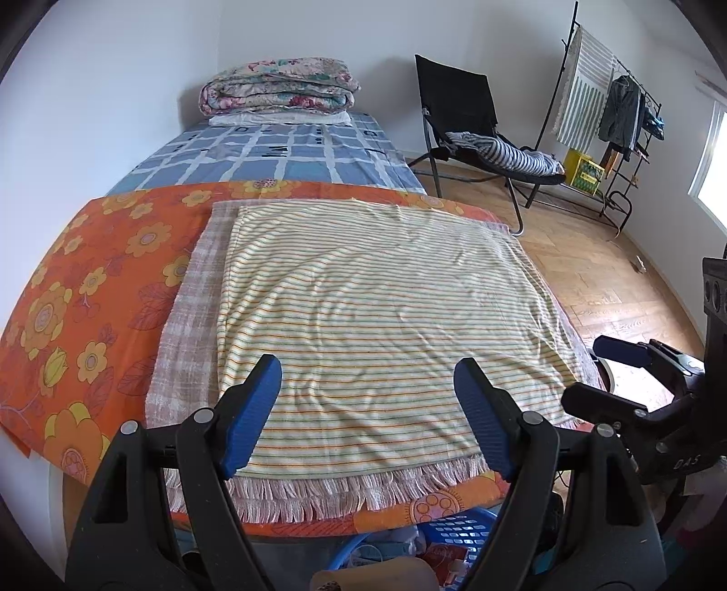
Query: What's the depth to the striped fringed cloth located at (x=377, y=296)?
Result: 0.384 m
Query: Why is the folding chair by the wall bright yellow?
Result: It isn't yellow; it's black.
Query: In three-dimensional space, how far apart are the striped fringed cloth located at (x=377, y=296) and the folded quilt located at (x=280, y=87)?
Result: 1.161 m
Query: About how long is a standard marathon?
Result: About 42 kilometres, or 26 miles.
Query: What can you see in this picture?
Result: Gripper fingers reach toward layered cloths on a surface, with a bed, a folding chair and a clothes rack in the room behind.
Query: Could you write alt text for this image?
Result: A robot gripper's view of a striped cloth spread over an orange floral cover in a bedroom.
